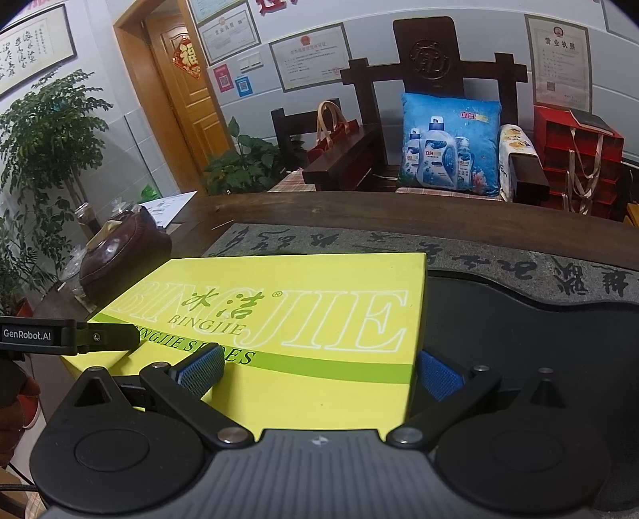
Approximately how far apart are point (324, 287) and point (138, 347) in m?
0.131

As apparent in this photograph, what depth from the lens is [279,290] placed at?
19.2 centimetres

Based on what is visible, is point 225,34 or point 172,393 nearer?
point 172,393

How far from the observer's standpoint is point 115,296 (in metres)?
0.469

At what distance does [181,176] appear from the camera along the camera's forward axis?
2421 millimetres

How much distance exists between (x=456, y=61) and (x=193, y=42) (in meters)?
1.607

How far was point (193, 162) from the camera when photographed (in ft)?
8.147

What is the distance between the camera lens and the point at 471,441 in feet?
0.158

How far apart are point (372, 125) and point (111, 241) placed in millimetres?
1157

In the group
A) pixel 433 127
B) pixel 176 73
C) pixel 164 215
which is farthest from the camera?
pixel 176 73

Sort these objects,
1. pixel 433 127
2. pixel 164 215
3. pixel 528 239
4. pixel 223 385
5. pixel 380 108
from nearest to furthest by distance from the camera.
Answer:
pixel 223 385 → pixel 528 239 → pixel 164 215 → pixel 433 127 → pixel 380 108

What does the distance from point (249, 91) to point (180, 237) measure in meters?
1.287

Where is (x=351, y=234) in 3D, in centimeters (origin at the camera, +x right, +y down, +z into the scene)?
(5.8, -7.2, 51.3)

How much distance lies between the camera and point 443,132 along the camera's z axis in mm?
930

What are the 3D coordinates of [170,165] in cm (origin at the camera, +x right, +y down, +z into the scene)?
(-133.4, -99.3, 230.5)

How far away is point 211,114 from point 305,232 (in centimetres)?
264.4

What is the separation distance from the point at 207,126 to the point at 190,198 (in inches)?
81.17

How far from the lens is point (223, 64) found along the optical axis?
56.13 inches

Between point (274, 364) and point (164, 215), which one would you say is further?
point (164, 215)

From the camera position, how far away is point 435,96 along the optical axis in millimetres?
974

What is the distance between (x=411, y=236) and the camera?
47.0 cm

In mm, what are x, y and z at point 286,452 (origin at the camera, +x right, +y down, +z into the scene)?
(-6, 34, 51)

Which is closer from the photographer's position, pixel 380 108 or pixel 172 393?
pixel 172 393
